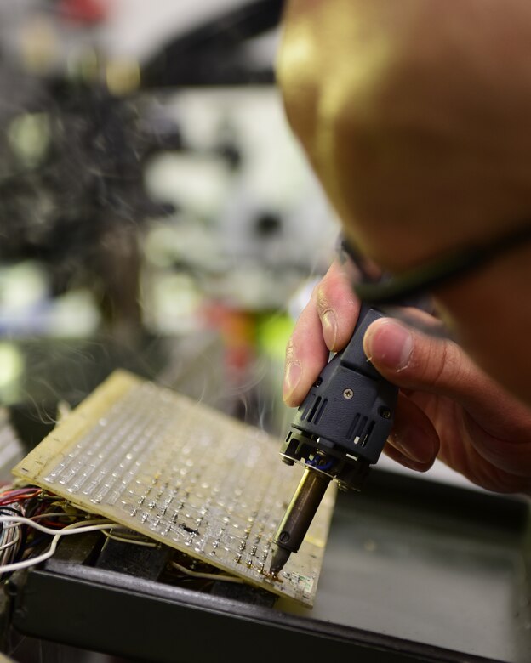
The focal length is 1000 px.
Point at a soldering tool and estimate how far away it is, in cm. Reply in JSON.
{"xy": [334, 435], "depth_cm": 40.3}
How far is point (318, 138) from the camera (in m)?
0.291
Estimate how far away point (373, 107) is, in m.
0.280
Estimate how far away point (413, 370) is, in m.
0.424
